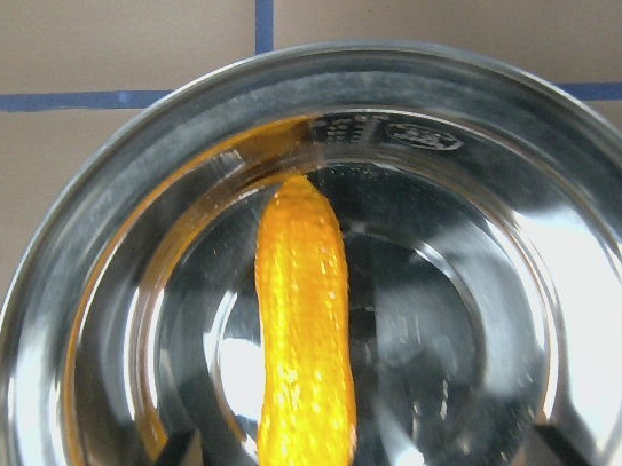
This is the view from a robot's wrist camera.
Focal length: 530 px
Seen from the camera, the point at <599, 457> lies at a depth of 0.196 m.
Of the point at <218, 307> and the point at <516, 135>, the more remote from the camera is the point at <218, 307>.
The point at <314, 118> lies at roughly 0.181 m from the camera.
In terms of distance to the camera, between the point at <325, 23> and the point at <120, 186> the larger belongs to the point at <325, 23>.
From where the picture was taken, the point at <474, 306> is about 0.258 m away.
